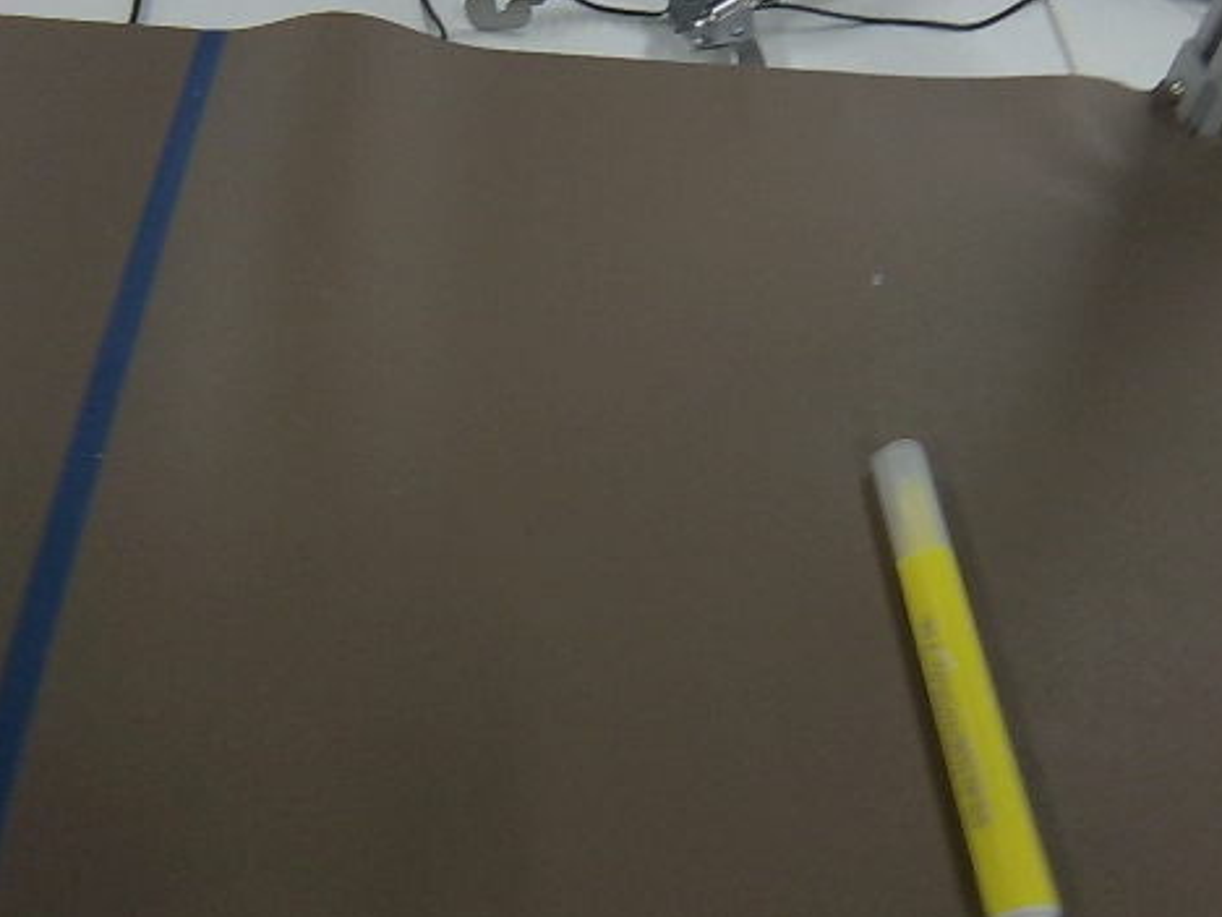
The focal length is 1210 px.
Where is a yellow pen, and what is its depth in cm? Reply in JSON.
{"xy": [1009, 863], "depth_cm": 28.5}
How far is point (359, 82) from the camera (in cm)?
44.2
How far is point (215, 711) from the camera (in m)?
0.297
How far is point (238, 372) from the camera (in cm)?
36.0
